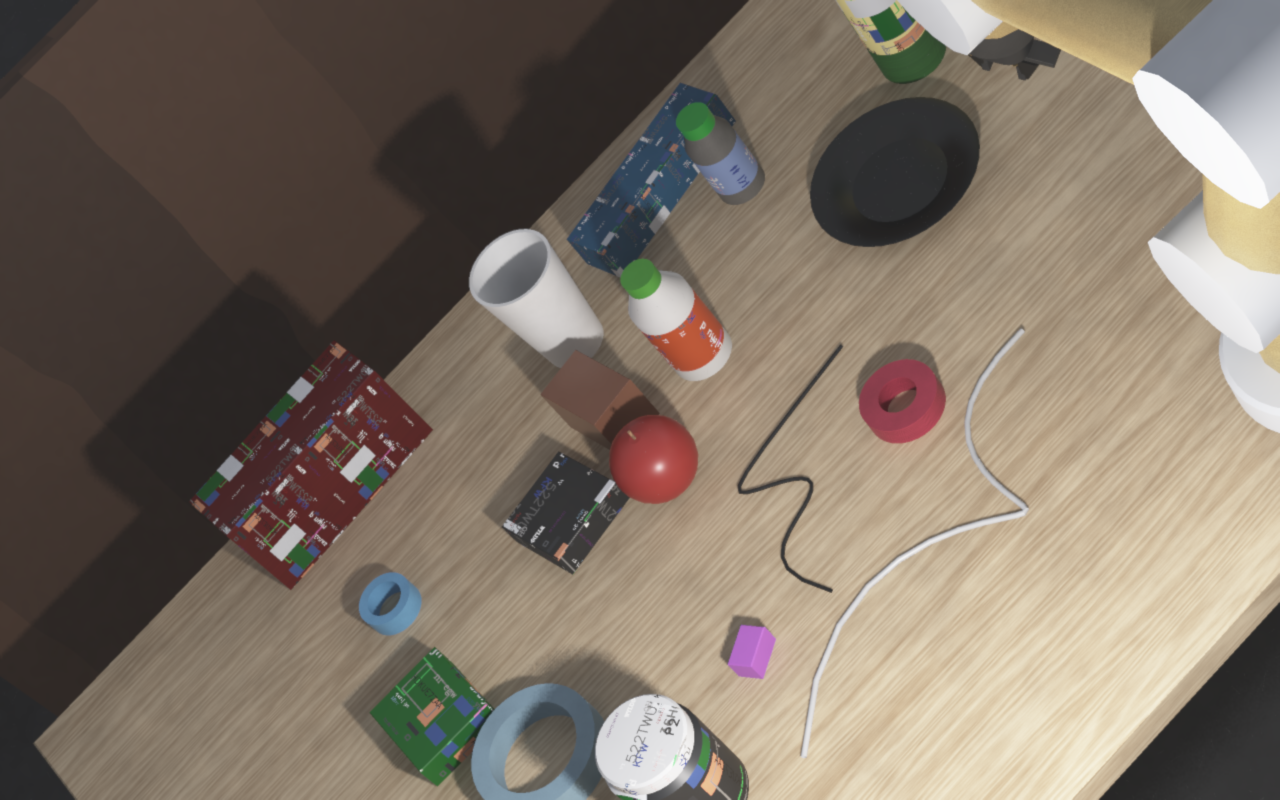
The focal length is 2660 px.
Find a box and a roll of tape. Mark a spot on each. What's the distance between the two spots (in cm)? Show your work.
Box: at (434, 716), depth: about 208.2 cm
Roll of tape: at (519, 719), depth: about 206.0 cm
Gap in the image plane: about 6.7 cm
Depth gap = 208.2 - 206.0 = 2.2 cm
Total distance = sqrt(gap in the image plane^2 + depth gap^2) = sqrt(6.7^2 + 2.2^2) = 7.1 cm
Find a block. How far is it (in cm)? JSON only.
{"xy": [595, 399], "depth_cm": 214.6}
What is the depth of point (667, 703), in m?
1.89
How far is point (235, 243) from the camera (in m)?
2.45
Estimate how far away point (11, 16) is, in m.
4.17
